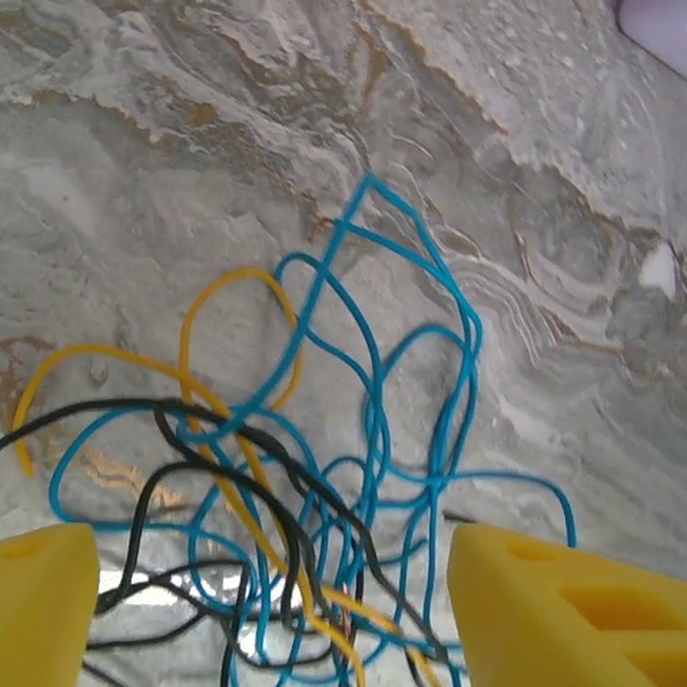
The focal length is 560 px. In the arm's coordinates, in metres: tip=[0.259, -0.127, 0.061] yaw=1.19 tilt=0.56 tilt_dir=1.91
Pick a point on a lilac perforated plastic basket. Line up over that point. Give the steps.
Lilac perforated plastic basket: at (676, 29)
Where the gripper would land: (190, 477)
Gap right in the picture ≈ 0.146 m
Gap up in the picture ≈ 0.121 m
Picture right, in the arm's axes = (cos(yaw), sin(yaw)) = (cos(1.19), sin(1.19)) = (0.372, 0.928)
Picture up, in the arm's axes = (-sin(yaw), cos(yaw)) = (-0.928, 0.372)
Move = gap right × picture right + gap up × picture up = 0.146 × (0.372, 0.928) + 0.121 × (-0.928, 0.372) = (-0.058, 0.180) m
New position = tip + move = (0.259, -0.127) + (-0.058, 0.180) = (0.201, 0.053) m
Distance to move = √((-0.058)² + 0.180²) = 0.189 m
Lined up already (within 0.02 m)? 0.189 ≥ 0.02, so no
